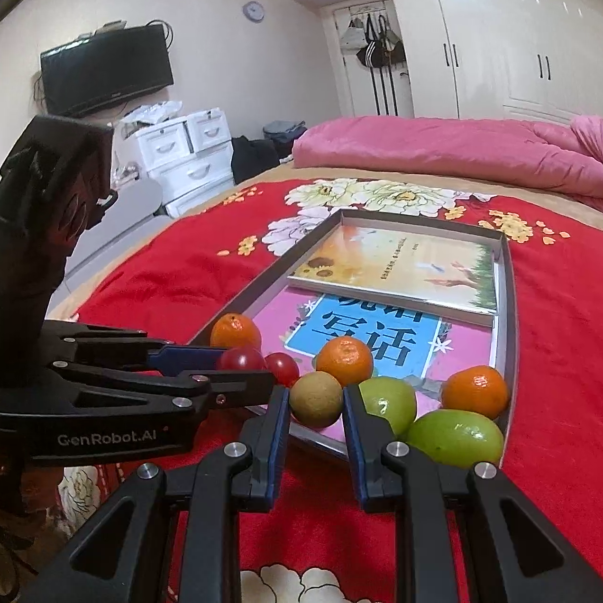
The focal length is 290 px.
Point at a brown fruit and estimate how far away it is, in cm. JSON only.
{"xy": [316, 398], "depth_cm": 10.7}
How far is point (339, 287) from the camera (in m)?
0.271
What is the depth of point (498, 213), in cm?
36.1
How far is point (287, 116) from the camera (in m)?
2.150
